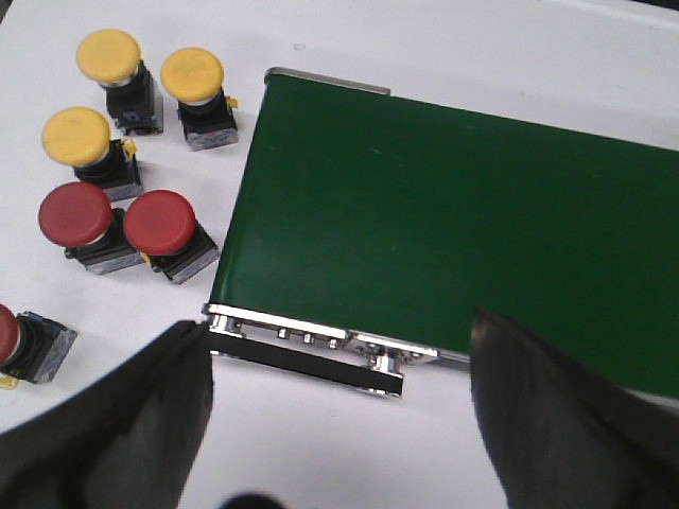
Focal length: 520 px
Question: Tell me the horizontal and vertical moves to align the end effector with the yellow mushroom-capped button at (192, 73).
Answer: 8.7 cm left; 5.0 cm up

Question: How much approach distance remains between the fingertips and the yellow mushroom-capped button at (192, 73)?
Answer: About 24.0 cm

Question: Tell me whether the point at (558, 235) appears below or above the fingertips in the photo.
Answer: Above

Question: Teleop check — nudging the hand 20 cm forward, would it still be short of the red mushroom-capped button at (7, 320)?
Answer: No

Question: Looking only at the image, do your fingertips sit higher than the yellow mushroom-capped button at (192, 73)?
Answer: No

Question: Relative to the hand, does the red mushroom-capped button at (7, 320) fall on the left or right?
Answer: Left

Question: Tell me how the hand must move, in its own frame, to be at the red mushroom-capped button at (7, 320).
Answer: 16.8 cm left; 6.5 cm down; 14.3 cm forward

